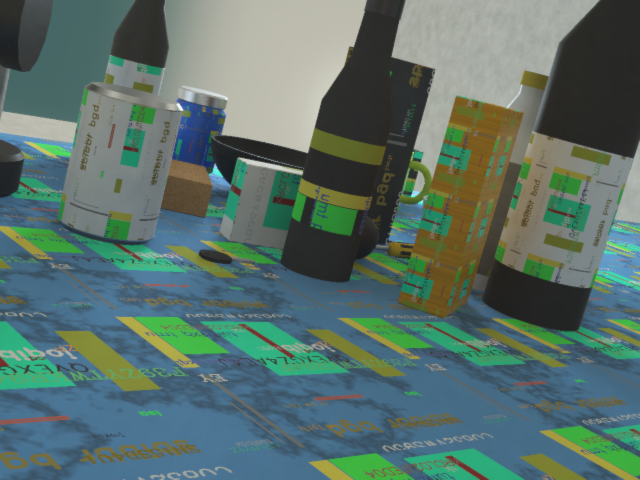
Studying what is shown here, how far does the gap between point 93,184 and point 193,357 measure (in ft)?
0.754

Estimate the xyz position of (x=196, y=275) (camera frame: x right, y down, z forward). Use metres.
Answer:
(-0.088, 0.025, 0.683)

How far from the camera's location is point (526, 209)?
80.7 centimetres

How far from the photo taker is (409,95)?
0.952 meters

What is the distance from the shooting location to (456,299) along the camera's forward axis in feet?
2.528

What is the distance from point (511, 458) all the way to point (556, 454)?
0.037 m

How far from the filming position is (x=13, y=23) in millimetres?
709

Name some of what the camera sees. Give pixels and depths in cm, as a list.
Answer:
- jar (198, 125): 109.8 cm
- bottle (345, 154): 74.8 cm

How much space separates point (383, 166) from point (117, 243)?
337 mm

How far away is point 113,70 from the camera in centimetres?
102.0

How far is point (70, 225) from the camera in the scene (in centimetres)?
70.7

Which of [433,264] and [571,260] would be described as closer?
[433,264]

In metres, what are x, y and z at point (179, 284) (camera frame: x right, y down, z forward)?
(-0.095, 0.030, 0.649)

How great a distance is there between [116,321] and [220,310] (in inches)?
3.52

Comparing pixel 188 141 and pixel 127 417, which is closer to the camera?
pixel 127 417

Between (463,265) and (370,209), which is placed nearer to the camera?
(463,265)

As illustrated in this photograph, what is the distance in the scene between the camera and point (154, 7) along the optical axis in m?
1.016

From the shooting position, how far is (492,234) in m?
0.880
